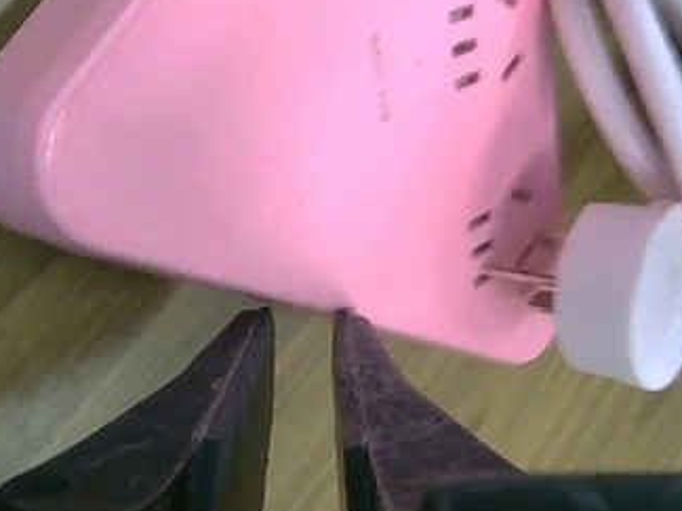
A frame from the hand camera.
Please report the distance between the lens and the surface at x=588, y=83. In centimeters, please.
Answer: 16.1
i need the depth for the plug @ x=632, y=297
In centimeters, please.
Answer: 14.3
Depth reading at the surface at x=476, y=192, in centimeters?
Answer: 16.5
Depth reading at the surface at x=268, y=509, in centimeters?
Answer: 19.7
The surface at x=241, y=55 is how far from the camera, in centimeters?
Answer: 12.1
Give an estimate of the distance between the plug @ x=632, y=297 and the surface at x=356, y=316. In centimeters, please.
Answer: 4.8
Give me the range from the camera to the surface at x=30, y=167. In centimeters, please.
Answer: 10.5
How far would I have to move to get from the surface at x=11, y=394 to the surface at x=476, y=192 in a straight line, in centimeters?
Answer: 9.9
